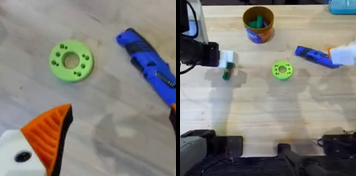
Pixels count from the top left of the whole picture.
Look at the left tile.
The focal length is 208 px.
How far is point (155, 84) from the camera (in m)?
0.416
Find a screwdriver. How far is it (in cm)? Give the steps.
Pixel: (153, 68)
Edge pixels: (145, 78), (165, 61)
Apparent span = √((165 - 145)² + (78 - 61)²) = 26 px
Actual span ≈ 5.2 cm
Depth = focal length · actual span / apparent span = 208 · 5.2 / 26 = 41.6 cm
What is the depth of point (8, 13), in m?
0.461
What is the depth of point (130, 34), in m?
0.422
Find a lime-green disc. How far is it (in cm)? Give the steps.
Pixel: (72, 59)
Edge pixels: (49, 60), (93, 60)
Apparent span = 93 - 49 = 44 px
Actual span ≈ 9.1 cm
Depth = focal length · actual span / apparent span = 208 · 9.1 / 44 = 43.0 cm
